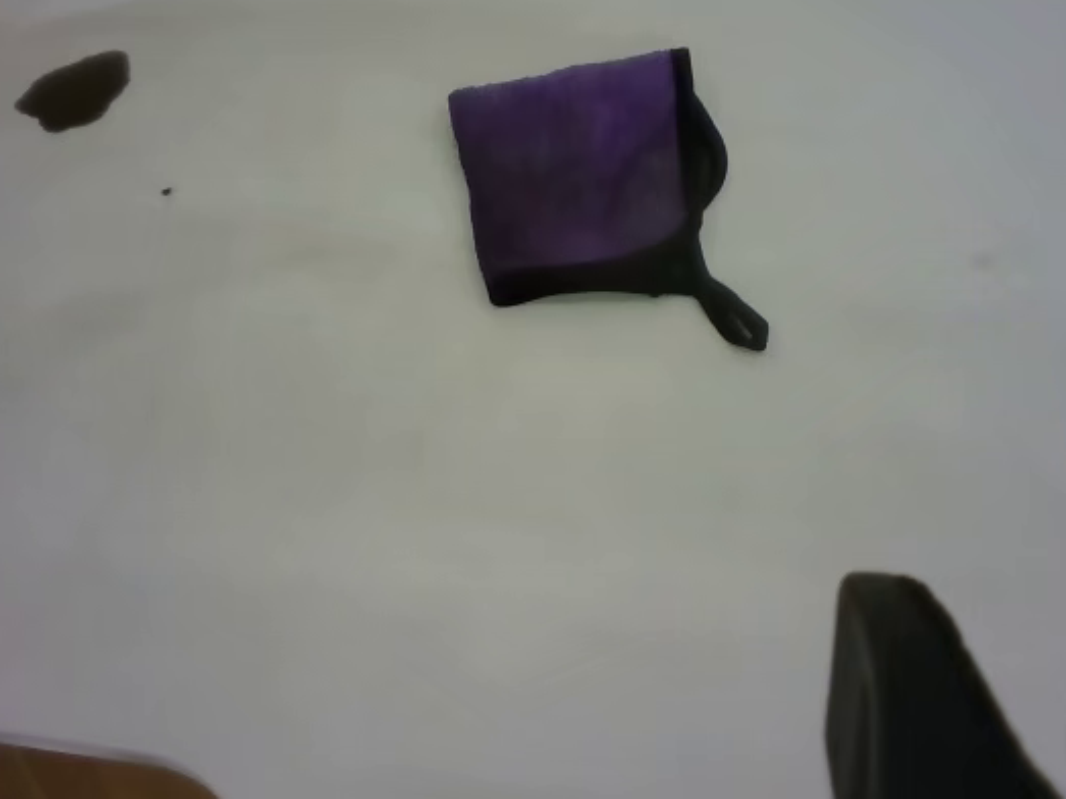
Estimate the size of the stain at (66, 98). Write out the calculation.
Physical span ≈ 5.1 cm
Edge pixels: (26, 114), (129, 74)
Apparent span = √((129 - 26)² + (114 - 74)²) = 110 px
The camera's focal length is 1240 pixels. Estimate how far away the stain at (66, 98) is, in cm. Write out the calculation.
Depth = focal length × physical span / apparent span = 1240 × 5.1 / 110 = 57.5 cm
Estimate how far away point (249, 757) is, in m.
0.452
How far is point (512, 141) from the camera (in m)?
0.574
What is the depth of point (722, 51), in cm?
61.7
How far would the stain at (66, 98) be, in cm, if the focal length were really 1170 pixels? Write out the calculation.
Depth = focal length × physical span / apparent span = 1170 × 5.1 / 110 = 54.2 cm
